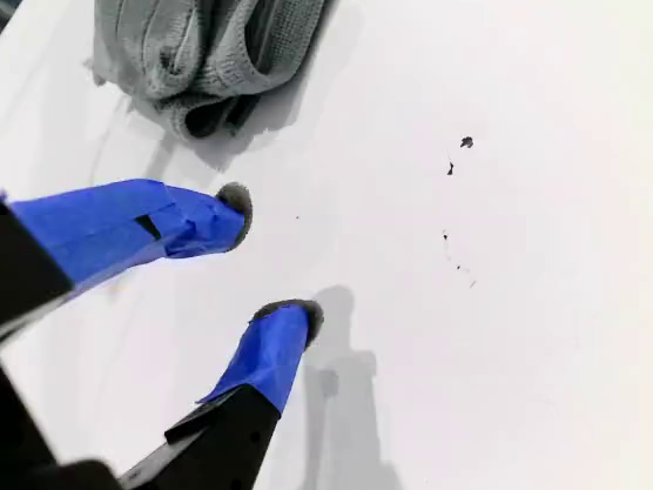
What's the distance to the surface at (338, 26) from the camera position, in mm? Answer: 190
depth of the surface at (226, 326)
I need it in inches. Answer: 7.2
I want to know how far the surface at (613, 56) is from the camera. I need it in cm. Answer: 11.9
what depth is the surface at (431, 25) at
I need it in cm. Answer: 15.9
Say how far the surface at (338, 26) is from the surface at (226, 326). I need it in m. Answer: 0.112
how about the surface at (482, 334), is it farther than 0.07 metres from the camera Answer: yep
